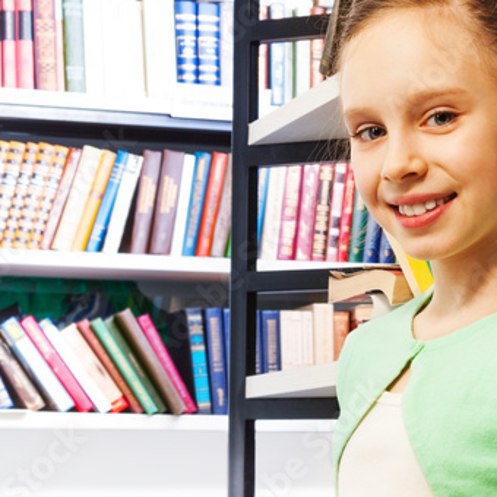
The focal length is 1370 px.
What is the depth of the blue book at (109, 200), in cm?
293.2
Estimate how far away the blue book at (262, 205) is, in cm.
284.0
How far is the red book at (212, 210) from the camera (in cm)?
300.0
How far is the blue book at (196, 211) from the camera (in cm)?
299.6
